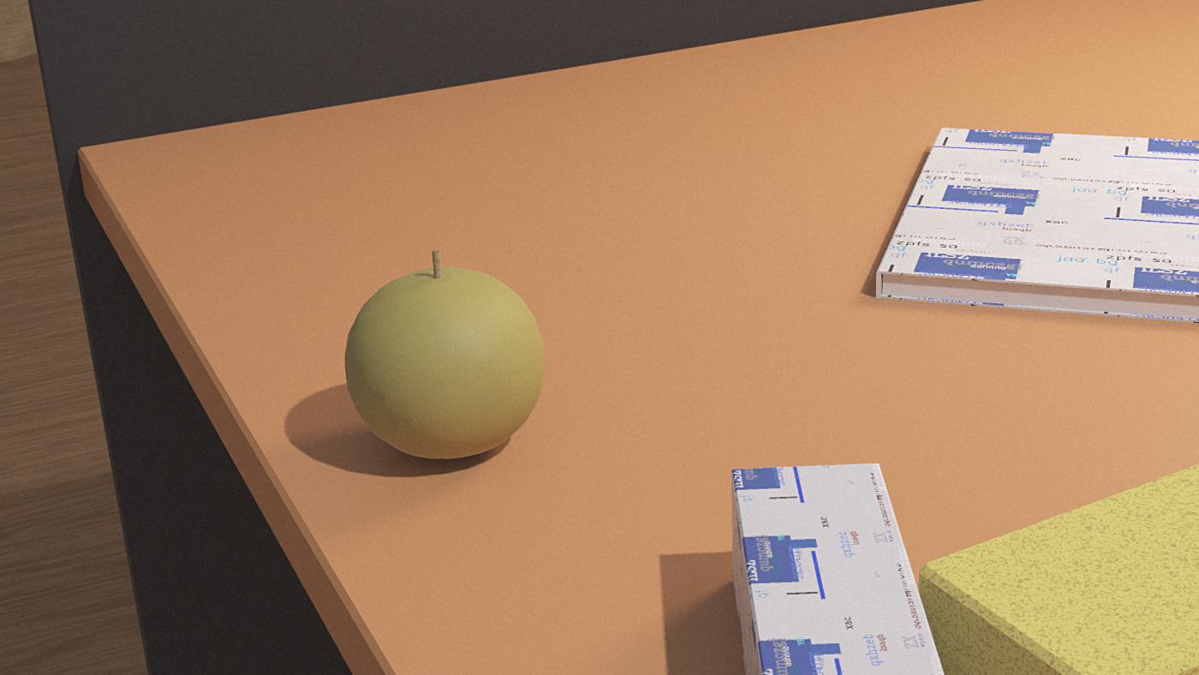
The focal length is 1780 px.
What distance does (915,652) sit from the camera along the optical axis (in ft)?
1.448

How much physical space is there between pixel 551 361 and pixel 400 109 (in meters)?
0.368

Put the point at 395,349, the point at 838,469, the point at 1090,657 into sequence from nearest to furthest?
1. the point at 1090,657
2. the point at 838,469
3. the point at 395,349

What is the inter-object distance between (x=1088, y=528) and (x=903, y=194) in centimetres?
38.3

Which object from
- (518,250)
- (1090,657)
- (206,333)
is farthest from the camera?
(518,250)

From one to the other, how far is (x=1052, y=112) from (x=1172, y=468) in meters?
0.405

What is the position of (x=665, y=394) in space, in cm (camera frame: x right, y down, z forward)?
(2.5, 2.1, 66.9)

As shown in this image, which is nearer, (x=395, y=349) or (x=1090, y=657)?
(x=1090, y=657)

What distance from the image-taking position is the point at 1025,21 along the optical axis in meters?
1.143

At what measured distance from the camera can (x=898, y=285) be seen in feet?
2.431

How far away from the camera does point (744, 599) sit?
1.616 feet

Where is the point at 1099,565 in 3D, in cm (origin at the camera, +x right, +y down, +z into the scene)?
(13.4, 6.1, 47.7)

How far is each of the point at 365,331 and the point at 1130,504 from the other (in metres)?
0.256

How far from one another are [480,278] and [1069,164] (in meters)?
0.361

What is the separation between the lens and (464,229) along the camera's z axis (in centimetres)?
84.1

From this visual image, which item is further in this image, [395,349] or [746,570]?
[395,349]

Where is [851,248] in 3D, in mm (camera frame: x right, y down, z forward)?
(113, -40, 796)

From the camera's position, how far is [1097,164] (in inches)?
33.37

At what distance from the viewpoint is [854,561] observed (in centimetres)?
48.1

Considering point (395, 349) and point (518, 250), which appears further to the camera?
point (518, 250)

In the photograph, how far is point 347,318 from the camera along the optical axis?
750 millimetres

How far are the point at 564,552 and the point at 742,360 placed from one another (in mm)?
155

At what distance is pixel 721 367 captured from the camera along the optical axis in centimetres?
68.9
